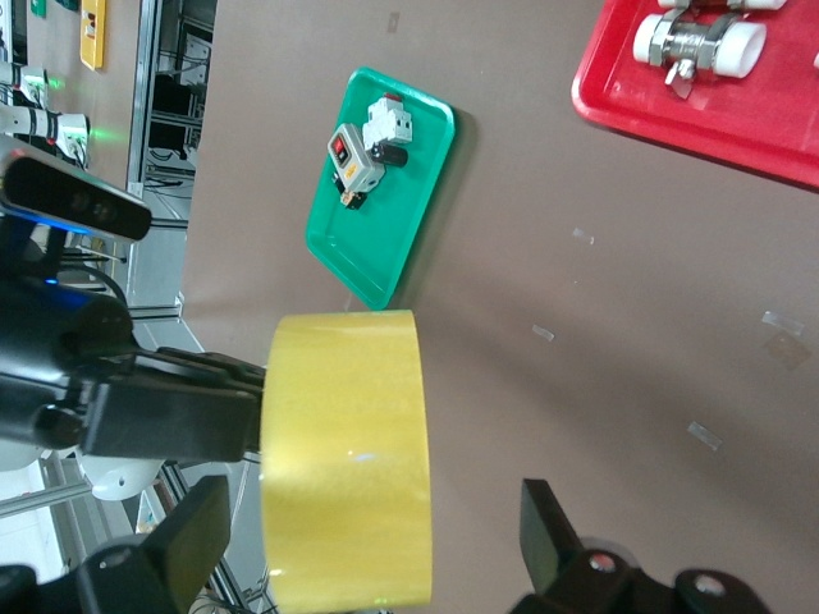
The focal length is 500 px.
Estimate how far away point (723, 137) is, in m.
0.458
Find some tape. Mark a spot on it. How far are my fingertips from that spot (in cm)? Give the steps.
Where the fingertips would meet: pixel (380, 489), depth ~ 16.4 cm
Tape: pixel (344, 461), depth ~ 14.7 cm
Ahead = object depth - fingertip depth = 14.7 - 16.4 = -1.7 cm
Right of the fingertips ~ -0.9 cm
Down from the fingertips ~ -1.5 cm
Total distance = sqrt(ahead**2 + right**2 + down**2) = sqrt((-1.7)**2 + (-0.9)**2 + (-1.5)**2) = 2.4 cm
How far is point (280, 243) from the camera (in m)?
1.058
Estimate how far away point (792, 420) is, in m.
0.438
